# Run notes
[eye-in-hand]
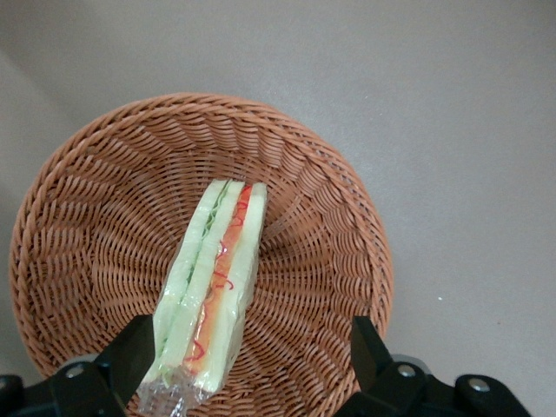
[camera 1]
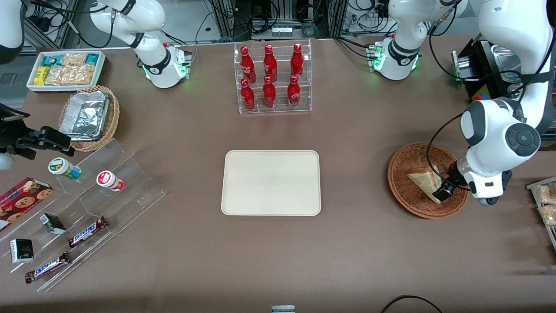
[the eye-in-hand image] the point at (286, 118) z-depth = 23.7 cm
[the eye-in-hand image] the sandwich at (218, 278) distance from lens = 21.3 cm
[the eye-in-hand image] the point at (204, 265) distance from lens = 21.6 cm
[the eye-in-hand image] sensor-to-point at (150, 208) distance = 28.9 cm
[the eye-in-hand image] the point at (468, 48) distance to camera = 28.0 cm
